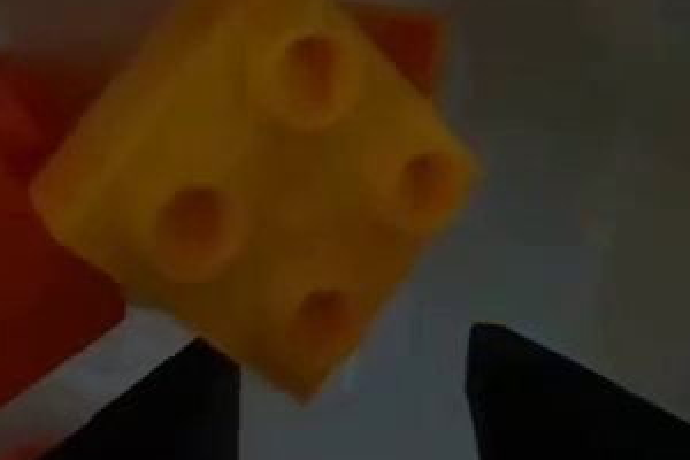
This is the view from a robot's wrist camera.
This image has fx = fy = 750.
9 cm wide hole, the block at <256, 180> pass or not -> yep
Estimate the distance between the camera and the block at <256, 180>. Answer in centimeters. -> 7.7 cm
